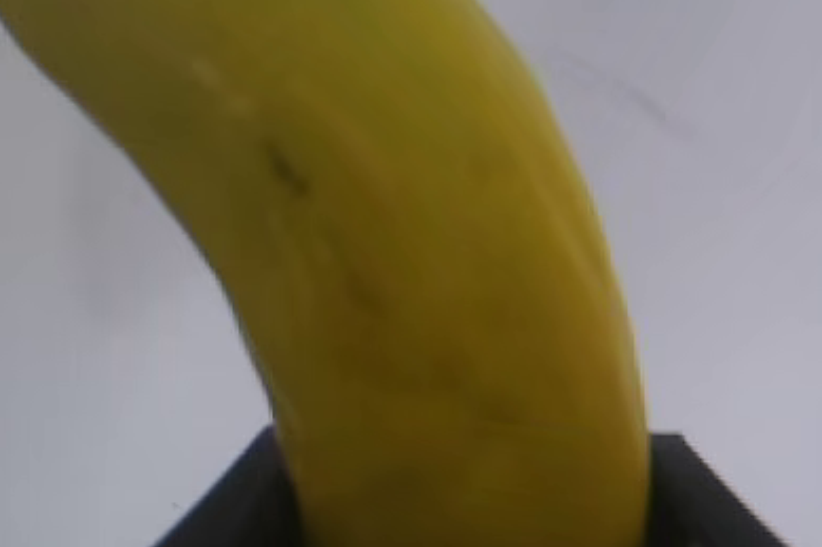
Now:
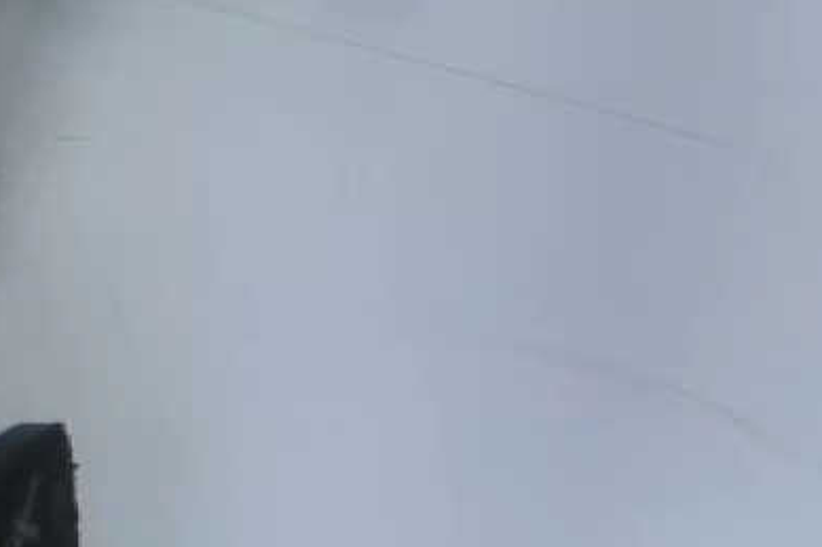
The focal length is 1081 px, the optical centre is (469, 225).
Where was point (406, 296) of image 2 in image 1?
[678, 316]
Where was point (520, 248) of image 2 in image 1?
[777, 315]
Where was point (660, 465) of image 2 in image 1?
[815, 530]
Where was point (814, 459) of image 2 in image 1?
out of view
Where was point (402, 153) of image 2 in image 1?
[719, 202]
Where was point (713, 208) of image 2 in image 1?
out of view
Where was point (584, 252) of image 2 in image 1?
out of view
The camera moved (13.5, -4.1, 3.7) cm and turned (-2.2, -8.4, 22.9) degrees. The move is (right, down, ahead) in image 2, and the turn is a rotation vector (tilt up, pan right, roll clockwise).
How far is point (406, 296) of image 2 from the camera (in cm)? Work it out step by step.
Match in image 1: (678, 316)
Lens distortion: small
Without the rotation = (678, 316) rotated by (2.2, 8.4, -22.9) degrees = (856, 154)
Shift in x = 856 − 406 = 450 px
Pixels from centre = 856 − 469 = 387 px
Depth = (focal length × move right − pixels from centre × move ahead) ÷ shift = (1081 × 13.5 − 387 × 3.7) ÷ 450 = (14593.5 − 1431.9) ÷ 450 = 13161.6 ÷ 450 = 29.2 cm
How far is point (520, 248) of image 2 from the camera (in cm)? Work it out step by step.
Match in image 1: (777, 315)
Lens distortion: small
Without the rotation = (777, 315) rotated by (2.2, 8.4, -22.9) degrees = (956, 112)
Shift in x = 956 − 520 = 436 px
Pixels from centre = 956 − 469 = 487 px
Depth = (focal length × move right − pixels from centre × move ahead) ÷ shift = (1081 × 13.5 − 487 × 3.7) ÷ 436 = (14593.5 − 1801.9) ÷ 436 = 12791.6 ÷ 436 = 29.3 cm
